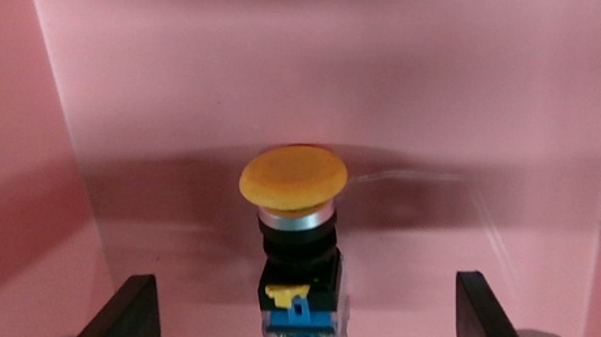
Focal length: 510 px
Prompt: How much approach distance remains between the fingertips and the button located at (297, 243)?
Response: 1.7 cm

